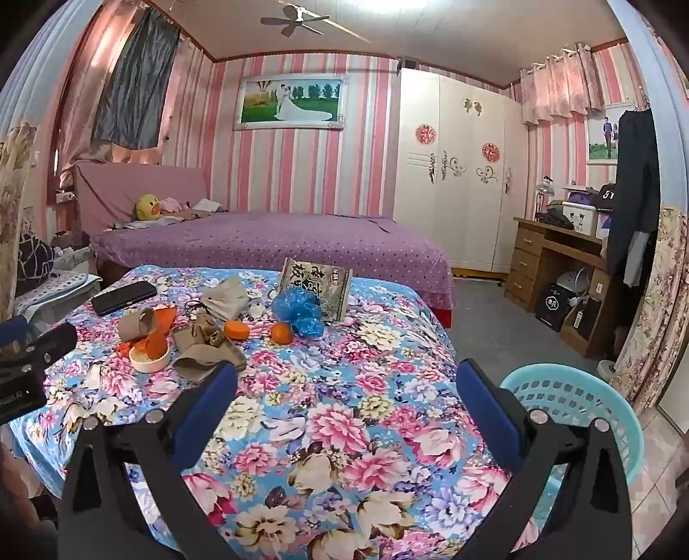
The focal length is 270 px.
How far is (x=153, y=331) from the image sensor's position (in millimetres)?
307

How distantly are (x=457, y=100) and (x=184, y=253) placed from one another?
2.788 m

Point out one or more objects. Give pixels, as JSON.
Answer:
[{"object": "turquoise basket", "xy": [573, 405]}]

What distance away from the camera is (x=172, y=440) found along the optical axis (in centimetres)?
5.0

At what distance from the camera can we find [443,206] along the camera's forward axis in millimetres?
2428

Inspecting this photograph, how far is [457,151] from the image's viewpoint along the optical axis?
226.3 centimetres

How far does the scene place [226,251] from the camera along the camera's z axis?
111.9 cm

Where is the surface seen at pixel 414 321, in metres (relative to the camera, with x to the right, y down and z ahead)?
(0.120, 0.067, 0.446)

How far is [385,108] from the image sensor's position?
2.642 meters

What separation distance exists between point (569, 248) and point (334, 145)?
2588 millimetres

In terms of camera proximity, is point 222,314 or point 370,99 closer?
point 222,314

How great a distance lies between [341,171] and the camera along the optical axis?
9.459ft

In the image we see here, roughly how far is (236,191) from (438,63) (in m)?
3.019

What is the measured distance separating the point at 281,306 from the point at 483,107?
302.2 cm

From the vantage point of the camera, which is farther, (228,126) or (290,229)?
(228,126)

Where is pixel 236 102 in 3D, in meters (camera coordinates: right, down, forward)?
(-1.339, -2.227, 2.528)

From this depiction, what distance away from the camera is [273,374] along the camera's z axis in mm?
296
